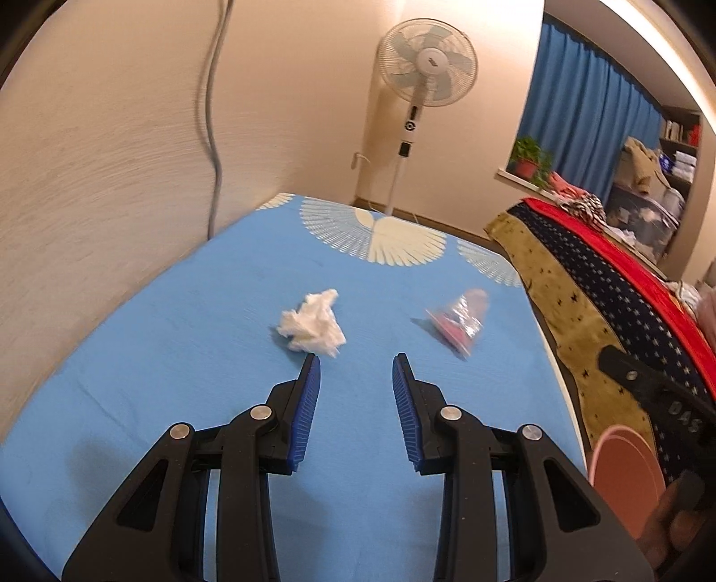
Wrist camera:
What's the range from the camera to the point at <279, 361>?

Roughly 8.3 in.

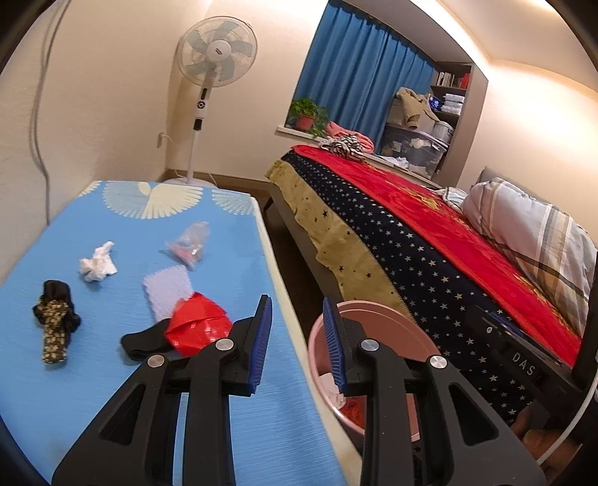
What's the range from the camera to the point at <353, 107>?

Roughly 82.8 in.

